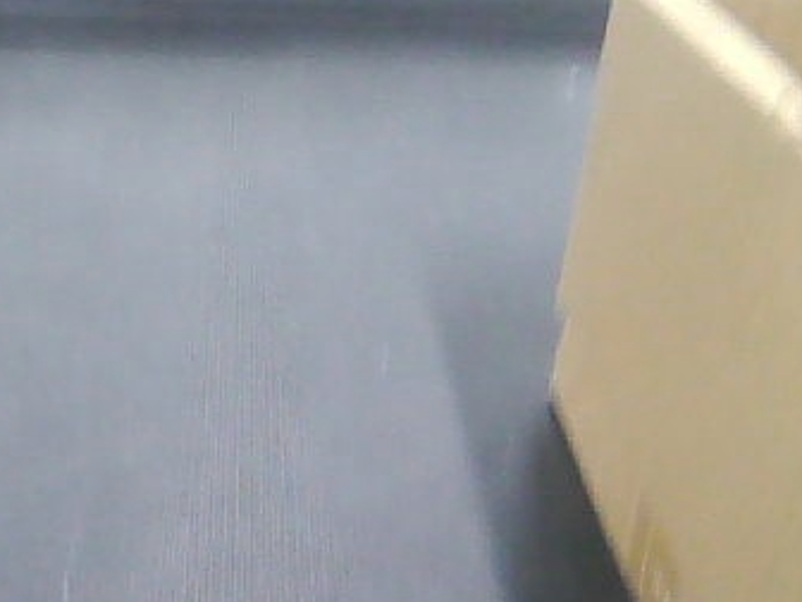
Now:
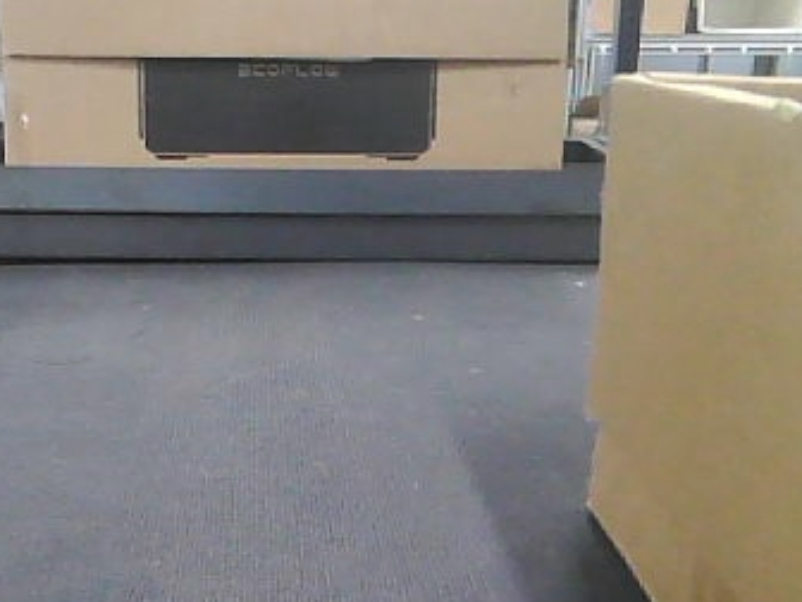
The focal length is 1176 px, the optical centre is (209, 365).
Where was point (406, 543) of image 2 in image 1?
[373, 429]
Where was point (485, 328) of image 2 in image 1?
[470, 141]
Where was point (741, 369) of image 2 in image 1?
[708, 359]
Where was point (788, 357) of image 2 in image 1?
[754, 379]
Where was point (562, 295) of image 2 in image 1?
[552, 106]
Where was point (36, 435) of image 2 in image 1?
[11, 280]
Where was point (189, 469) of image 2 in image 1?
[164, 329]
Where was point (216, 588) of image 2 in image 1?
[187, 483]
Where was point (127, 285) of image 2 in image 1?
[102, 70]
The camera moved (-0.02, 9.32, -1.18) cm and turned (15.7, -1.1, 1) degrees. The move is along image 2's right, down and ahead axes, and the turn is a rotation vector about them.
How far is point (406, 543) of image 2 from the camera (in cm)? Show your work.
In image 1: (373, 429)
Lens distortion: small
Without the rotation = (373, 429) rotated by (-15.7, 1.1, -1) degrees = (410, 763)
Parallax in y = 763 - 543 = 220 px
Pixels from centre = 763 - 365 = 398 px
Depth = (focal length × move down - pixels from centre × move ahead) / parallax = (1176 × 9.32 - 398 × (-1.18)) / 220 = (10960.32 - (-469.64)) / 220 = 11429.96 / 220 = 52.0 cm
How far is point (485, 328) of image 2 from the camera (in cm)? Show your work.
In image 1: (470, 141)
Lens distortion: small
Without the rotation = (470, 141) rotated by (-15.7, 1.1, -1) degrees = (489, 461)
Parallax in y = 461 - 328 = 133 px
Pixels from centre = 461 - 365 = 96 px
Depth = (focal length × move down - pixels from centre × move ahead) / parallax = (1176 × 9.32 - 96 × (-1.18)) / 133 = (10960.32 - (-113.28)) / 133 = 11073.6 / 133 = 83.3 cm
